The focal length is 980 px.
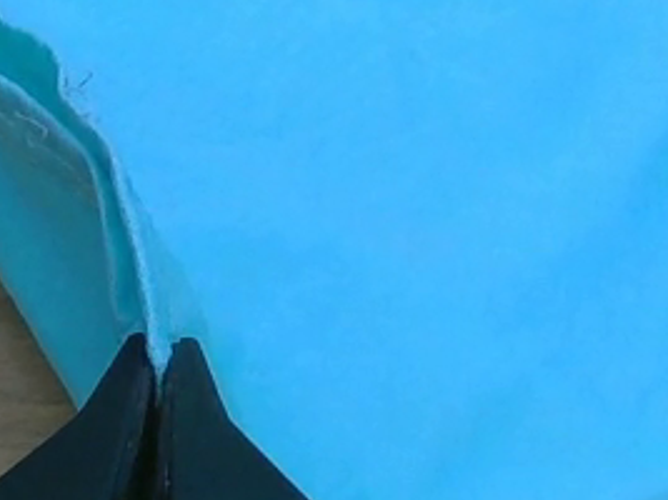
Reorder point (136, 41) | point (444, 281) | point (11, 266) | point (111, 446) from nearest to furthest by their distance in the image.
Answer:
point (111, 446)
point (11, 266)
point (136, 41)
point (444, 281)

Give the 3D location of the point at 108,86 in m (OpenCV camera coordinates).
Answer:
(-0.061, -0.044, 0.258)

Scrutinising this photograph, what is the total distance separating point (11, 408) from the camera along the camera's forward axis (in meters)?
0.23

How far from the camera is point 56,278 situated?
0.21 metres

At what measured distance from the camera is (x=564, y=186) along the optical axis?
31.5 centimetres

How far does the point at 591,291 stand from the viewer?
0.31m

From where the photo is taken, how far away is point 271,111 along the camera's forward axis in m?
0.28

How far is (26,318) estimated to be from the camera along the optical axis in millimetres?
227

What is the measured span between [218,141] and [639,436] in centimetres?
15.1

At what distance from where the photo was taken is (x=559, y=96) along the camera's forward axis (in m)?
0.32

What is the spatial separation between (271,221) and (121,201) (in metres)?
0.09

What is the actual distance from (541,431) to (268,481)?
0.21 meters

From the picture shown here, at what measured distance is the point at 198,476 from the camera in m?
0.09

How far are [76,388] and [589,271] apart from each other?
0.17 m

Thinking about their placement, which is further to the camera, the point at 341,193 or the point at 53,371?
the point at 341,193

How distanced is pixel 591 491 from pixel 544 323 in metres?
0.05

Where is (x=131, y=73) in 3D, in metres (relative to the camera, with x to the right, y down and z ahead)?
(-0.055, -0.048, 0.263)

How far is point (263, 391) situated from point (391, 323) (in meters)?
0.04

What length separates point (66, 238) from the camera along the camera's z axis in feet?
0.68

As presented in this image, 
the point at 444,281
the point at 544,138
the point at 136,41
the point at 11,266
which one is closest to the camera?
the point at 11,266

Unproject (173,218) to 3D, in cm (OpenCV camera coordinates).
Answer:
(-4.3, -0.8, 25.6)

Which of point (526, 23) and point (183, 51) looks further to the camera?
point (526, 23)

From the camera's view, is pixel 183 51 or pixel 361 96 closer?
pixel 183 51
